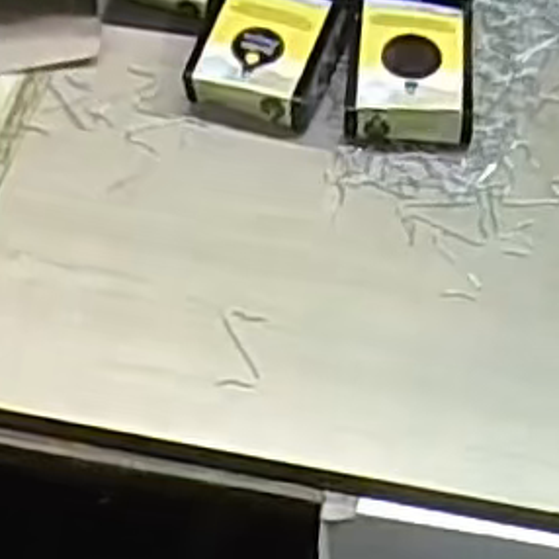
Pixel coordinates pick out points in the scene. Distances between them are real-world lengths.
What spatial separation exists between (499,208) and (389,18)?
0.100 metres

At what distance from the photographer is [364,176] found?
507 mm

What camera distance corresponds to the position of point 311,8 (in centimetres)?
53.7

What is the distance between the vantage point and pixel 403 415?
1.445 ft

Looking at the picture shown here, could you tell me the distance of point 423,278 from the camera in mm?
477

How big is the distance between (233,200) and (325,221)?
4.0cm

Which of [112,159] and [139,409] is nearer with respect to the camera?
[139,409]

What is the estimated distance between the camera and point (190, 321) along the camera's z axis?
0.465m

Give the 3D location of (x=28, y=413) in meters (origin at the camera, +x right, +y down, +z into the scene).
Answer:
(-0.095, 0.051, 0.448)

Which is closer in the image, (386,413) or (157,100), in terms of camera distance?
(386,413)

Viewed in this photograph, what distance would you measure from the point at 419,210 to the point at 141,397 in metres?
0.143

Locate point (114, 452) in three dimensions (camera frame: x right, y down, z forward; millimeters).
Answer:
(-63, 66, 447)

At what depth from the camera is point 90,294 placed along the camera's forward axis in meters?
0.474

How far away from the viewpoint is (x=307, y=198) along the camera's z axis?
501mm

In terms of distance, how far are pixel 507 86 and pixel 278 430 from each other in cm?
20.3

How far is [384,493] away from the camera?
43.3 cm

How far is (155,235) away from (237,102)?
0.074m

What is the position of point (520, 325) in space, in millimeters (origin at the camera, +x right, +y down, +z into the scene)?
(97, 18, 462)

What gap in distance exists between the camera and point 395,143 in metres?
0.513

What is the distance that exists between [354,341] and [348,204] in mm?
68
